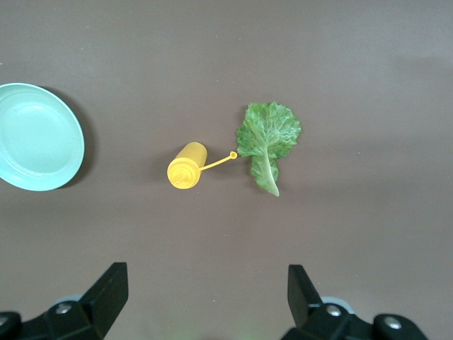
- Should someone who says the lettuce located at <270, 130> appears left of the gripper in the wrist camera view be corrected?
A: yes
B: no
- A: yes
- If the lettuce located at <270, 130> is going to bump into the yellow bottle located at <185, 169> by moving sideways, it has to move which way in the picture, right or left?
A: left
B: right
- A: left
